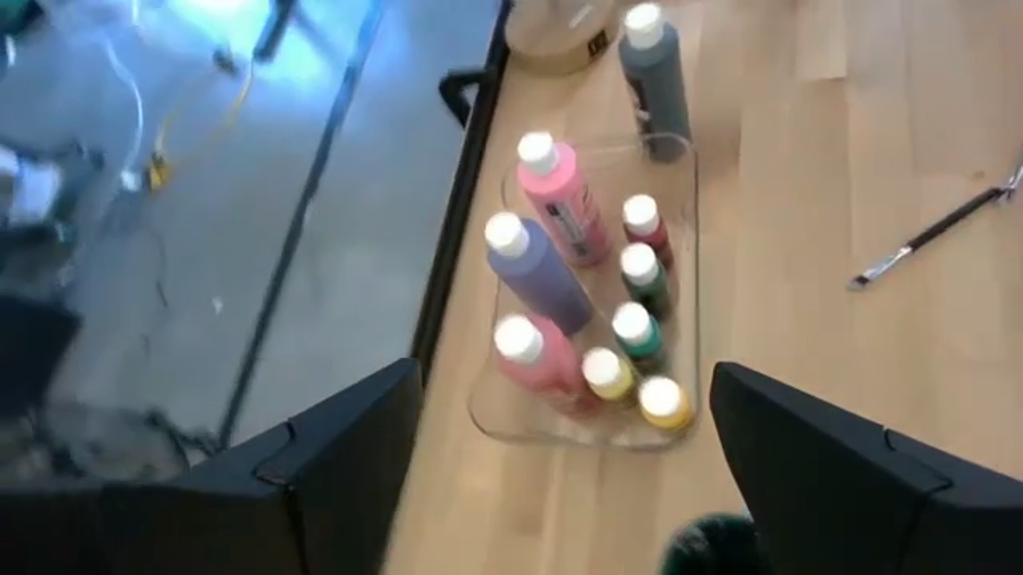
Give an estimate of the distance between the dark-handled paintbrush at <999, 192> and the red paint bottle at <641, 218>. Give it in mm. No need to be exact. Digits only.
288
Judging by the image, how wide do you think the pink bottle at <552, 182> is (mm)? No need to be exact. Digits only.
46
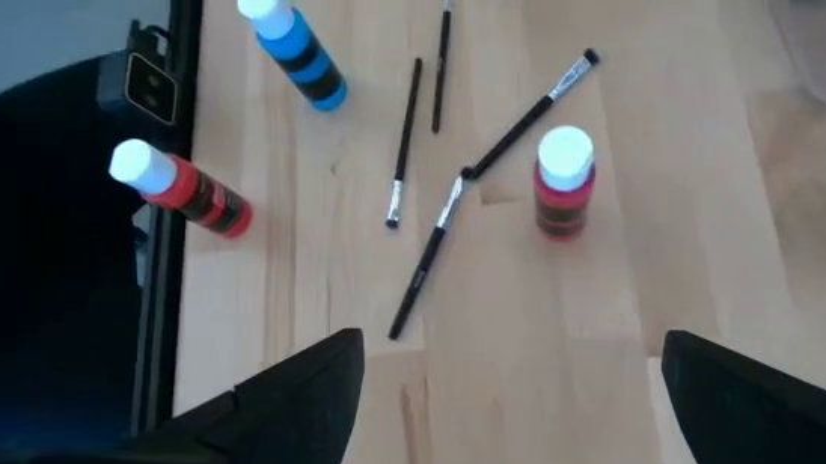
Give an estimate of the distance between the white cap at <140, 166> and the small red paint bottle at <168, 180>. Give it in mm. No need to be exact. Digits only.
18
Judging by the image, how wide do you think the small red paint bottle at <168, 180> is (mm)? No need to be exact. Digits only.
31
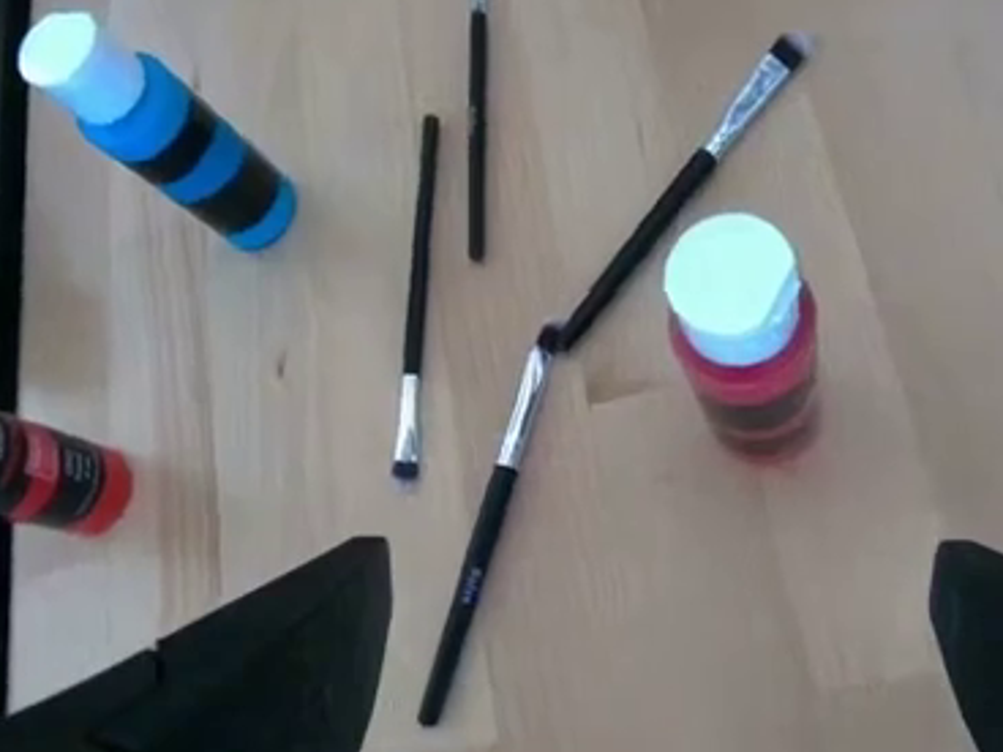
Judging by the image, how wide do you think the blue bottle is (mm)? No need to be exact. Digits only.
32
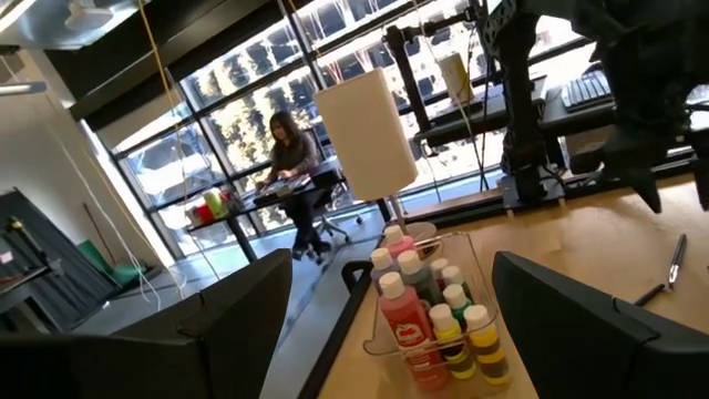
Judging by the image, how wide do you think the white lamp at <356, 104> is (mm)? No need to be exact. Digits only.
146
